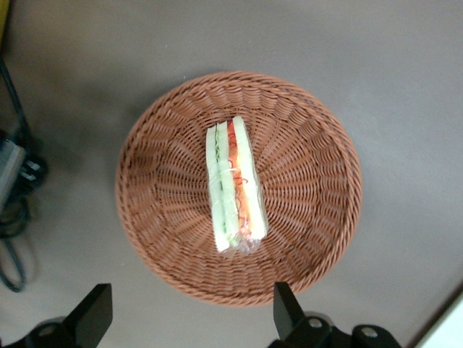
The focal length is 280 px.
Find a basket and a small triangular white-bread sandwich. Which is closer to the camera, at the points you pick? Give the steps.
Basket: at (306, 159), depth ~ 35.7 cm
Small triangular white-bread sandwich: at (240, 222), depth ~ 26.8 cm
Depths: 26.8 < 35.7
Closer: small triangular white-bread sandwich
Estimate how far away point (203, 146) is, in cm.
35.9
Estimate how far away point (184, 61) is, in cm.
34.9
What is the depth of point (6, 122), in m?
0.380
